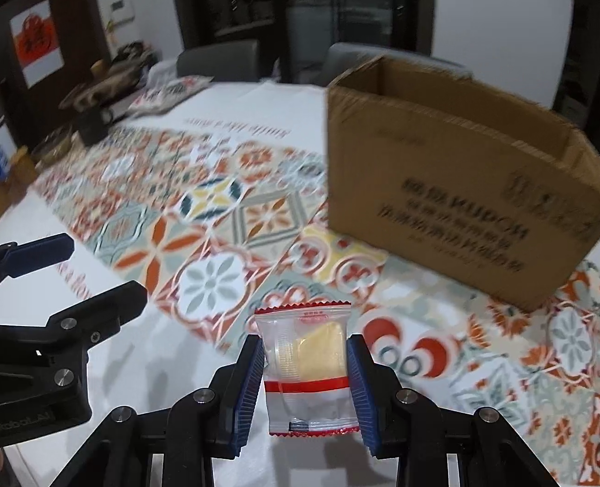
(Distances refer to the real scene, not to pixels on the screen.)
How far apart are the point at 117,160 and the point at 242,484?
0.58 m

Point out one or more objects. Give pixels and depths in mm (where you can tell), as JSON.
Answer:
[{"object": "open cardboard box", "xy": [453, 188], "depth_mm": 175}, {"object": "clear snack packet", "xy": [307, 364]}]

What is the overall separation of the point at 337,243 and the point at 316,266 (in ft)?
0.11

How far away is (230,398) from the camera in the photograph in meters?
0.07

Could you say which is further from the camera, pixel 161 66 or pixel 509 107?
pixel 161 66

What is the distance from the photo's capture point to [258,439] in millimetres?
166

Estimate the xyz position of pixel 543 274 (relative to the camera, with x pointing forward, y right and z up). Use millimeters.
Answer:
(168, 199, -21)

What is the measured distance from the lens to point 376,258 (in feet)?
0.87

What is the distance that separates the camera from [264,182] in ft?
1.18

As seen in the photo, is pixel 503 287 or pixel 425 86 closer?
pixel 503 287

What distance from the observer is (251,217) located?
31.6 centimetres

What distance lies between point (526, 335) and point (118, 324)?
30.7 cm

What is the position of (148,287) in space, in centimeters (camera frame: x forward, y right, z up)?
(26.3, -15.8, -4.3)

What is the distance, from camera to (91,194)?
1.333 ft

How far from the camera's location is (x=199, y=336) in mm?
224

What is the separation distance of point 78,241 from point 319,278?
1.154ft

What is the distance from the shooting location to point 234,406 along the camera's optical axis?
6.6 centimetres

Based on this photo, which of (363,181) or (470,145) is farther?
(363,181)
